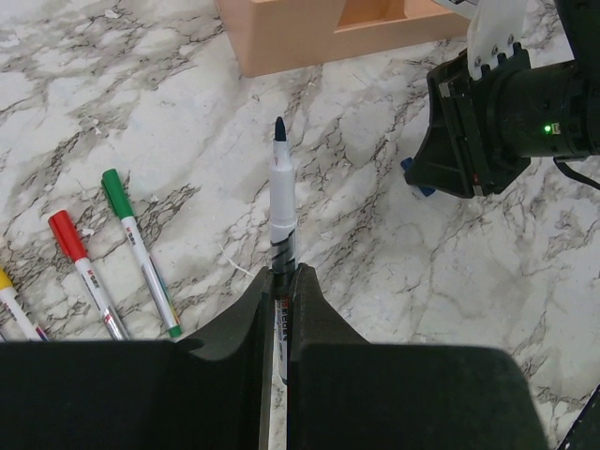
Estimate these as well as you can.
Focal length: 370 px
What's the 3D distance the spot at (x=326, y=60) to the spot at (x=126, y=263), in centimetres?
26.5 cm
At what distance from the camera does the spot at (x=126, y=263) appear, in centimetres?
28.3 cm
Quick one: depth of the spot at (x=326, y=60), in centimetres?
36.4 cm
dist the spot at (x=408, y=227) to the spot at (x=284, y=13), in centimetres?
20.8 cm
I'd like the distance from the camera to the spot at (x=408, y=227). In centimetres, please.
34.1 cm
Give me the depth of the spot at (x=446, y=172). In centimetres, please.
30.1 cm
What's the camera's distance to the spot at (x=492, y=195), in centimetres?
37.0 cm
Estimate depth: the spot at (x=229, y=261). In centimetres, please.
30.0 cm
